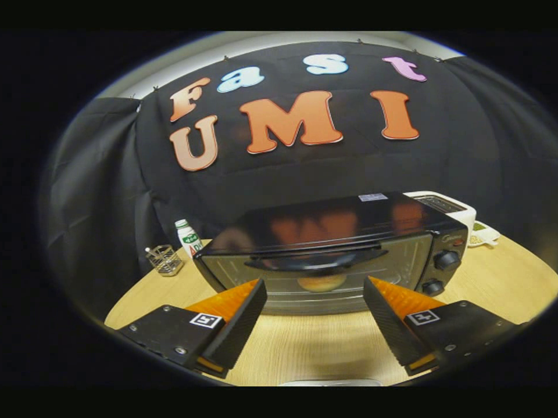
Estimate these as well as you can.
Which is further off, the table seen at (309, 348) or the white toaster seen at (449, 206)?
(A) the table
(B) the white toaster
B
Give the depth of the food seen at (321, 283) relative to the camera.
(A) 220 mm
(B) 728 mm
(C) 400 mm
A
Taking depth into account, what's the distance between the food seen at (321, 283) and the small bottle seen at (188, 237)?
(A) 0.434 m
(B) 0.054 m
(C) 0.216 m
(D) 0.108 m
A
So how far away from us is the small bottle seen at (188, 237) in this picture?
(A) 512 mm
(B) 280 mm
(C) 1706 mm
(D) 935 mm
A
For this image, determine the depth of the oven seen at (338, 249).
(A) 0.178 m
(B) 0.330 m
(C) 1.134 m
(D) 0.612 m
A
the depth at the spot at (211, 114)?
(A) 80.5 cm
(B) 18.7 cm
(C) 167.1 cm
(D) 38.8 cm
A
